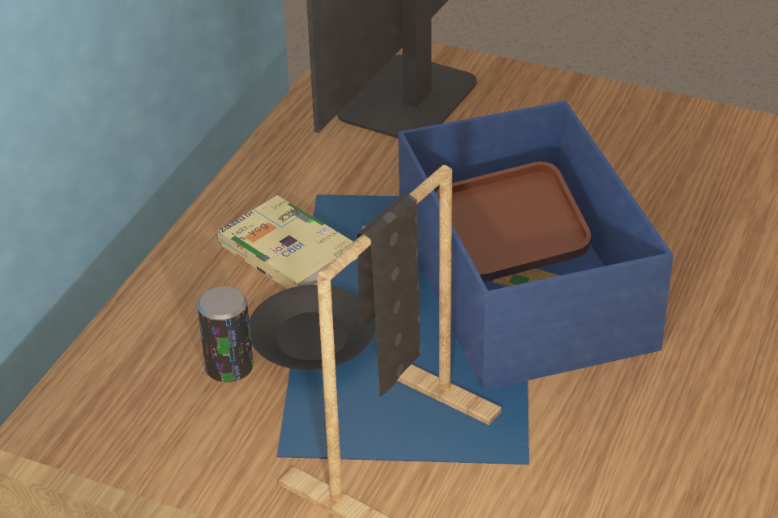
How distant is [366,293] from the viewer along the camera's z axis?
1856 millimetres

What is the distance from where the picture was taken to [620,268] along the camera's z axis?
2.060m

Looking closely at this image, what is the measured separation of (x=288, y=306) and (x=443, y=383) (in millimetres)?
281

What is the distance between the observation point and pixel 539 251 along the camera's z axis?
7.330 feet

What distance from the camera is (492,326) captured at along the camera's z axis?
2.058 meters

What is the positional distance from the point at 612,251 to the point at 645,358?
0.182 m

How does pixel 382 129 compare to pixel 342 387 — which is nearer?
pixel 342 387

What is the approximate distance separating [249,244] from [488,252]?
0.359 m

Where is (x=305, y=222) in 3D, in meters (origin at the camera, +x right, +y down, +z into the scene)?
(-0.125, -0.054, 2.374)

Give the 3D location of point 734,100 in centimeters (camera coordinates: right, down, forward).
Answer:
(91.0, -41.7, 418.5)

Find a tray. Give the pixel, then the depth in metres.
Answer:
[518, 220], 2.272 metres

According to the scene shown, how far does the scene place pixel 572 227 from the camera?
7.411ft

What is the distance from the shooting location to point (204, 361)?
215.0 cm

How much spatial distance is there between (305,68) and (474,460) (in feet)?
8.086

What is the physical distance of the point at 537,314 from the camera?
6.786ft

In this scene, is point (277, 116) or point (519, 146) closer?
point (519, 146)

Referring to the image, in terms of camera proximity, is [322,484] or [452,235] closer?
[322,484]

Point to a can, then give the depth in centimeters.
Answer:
(225, 333), 209.0 centimeters

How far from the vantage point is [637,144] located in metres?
2.562
